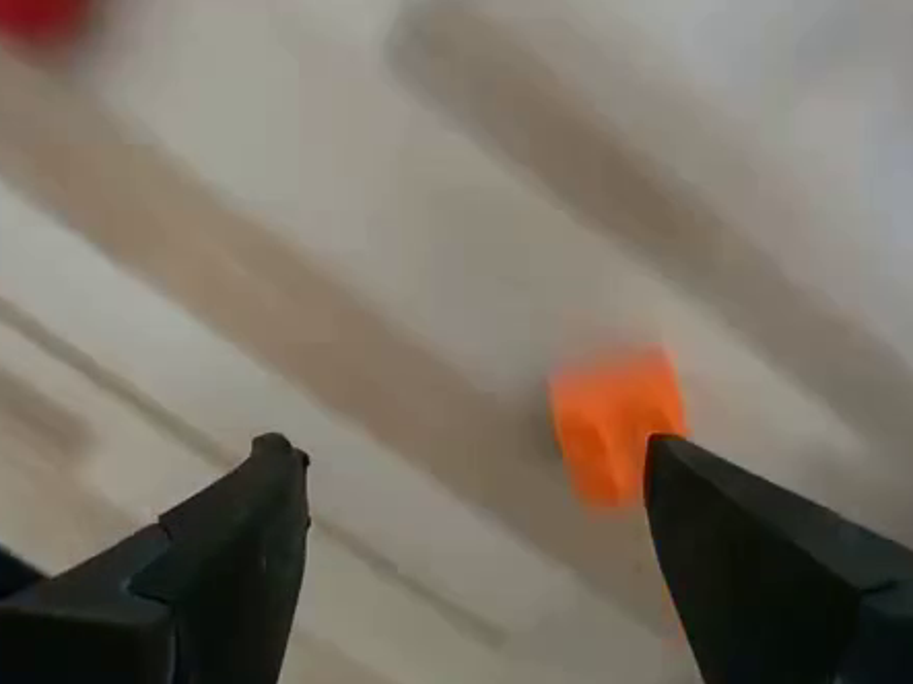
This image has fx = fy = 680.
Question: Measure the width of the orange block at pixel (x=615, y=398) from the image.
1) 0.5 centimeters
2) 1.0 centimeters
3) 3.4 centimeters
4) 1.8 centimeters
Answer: 3) 3.4 centimeters

